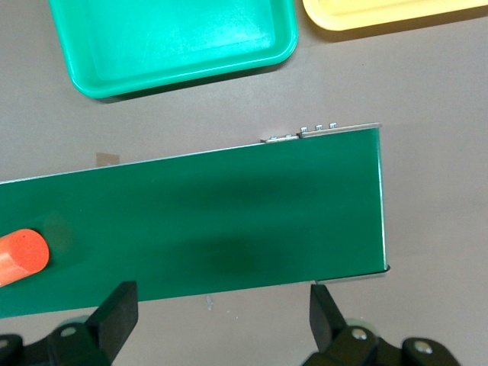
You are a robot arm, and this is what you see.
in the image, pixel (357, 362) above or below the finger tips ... below
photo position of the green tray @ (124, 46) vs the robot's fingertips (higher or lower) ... higher
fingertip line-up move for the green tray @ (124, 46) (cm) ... 12.6 to the left and 19.7 up
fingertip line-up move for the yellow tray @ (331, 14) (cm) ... 10.6 to the right and 22.6 up
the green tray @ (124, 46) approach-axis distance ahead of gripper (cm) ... 19.7
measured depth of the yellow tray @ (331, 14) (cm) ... 32.1
